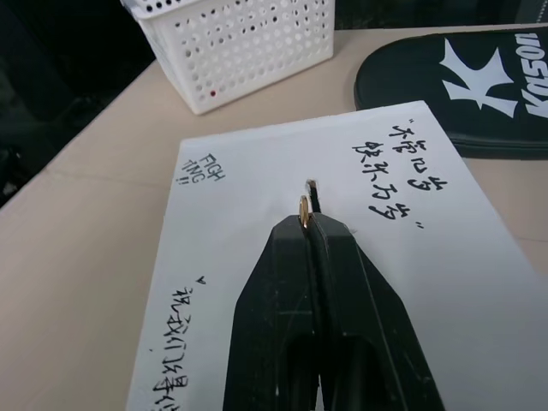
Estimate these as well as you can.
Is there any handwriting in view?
Yes, there is handwriting in black ink.
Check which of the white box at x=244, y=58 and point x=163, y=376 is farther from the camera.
The farther one is the white box at x=244, y=58.
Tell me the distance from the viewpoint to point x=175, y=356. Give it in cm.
It's roughly 9.3 cm from the lens.
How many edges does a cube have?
12 edges
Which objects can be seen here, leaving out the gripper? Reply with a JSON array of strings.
["white perforated basket", "dark case with a white logo", "sheet of white paper", "light tan table", "small gold-coloured object at the gripper tips"]
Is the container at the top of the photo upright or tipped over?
Upright
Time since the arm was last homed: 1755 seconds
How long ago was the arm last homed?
1755 seconds
